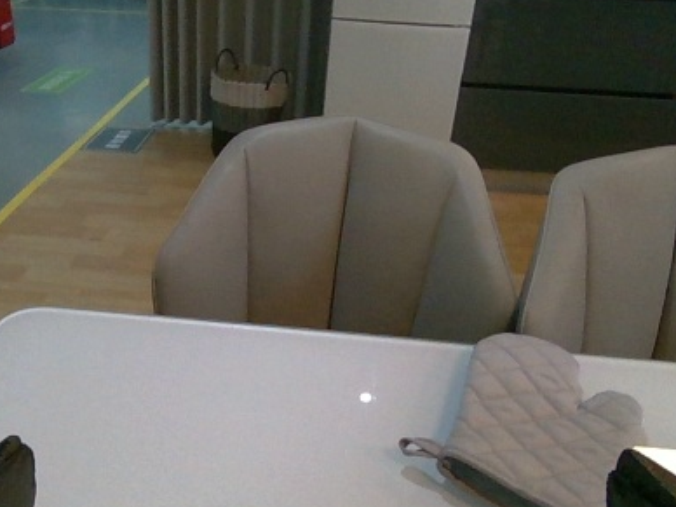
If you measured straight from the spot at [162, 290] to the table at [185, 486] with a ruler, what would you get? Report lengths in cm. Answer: 39.4 centimetres
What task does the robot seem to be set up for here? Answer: It seems to be about handling the quilted oven mitt, though no action is clearly under way yet.
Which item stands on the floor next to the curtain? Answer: A two-tone basket with dark handles
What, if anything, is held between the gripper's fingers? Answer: Nothing appears to be held, as the fingers are wide apart.
